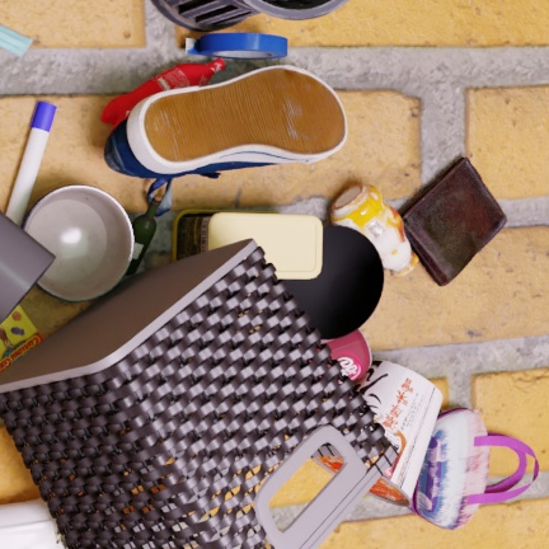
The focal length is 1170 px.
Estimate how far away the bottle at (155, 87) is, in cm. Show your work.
Edges: (101, 118), (223, 59)
True size ≈ 14.0 cm
Apparent size = √((223 - 101)² + (118 - 59)²) = 136 px
Depth = focal length · true size / apparent size = 1170 · 14.0 / 136 = 120.4 cm
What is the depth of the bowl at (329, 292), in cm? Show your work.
Edges: (371, 241), (310, 324)
True size ≈ 11.1 cm
Apparent size = √((371 - 310)² + (324 - 241)²) = 103 px
Depth = focal length · true size / apparent size = 1170 · 11.1 / 103 = 126.1 cm
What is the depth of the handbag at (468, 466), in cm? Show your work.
Edges: (478, 414), (416, 514)
True size ≈ 13.5 cm
Apparent size = √((478 - 416)² + (514 - 414)²) = 118 px
Depth = focal length · true size / apparent size = 1170 · 13.5 / 118 = 133.9 cm
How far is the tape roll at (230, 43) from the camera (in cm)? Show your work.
Edges: (185, 45), (288, 45)
True size ≈ 10.6 cm
Apparent size = 288 - 185 = 103 px
Depth = focal length · true size / apparent size = 1170 · 10.6 / 103 = 120.4 cm
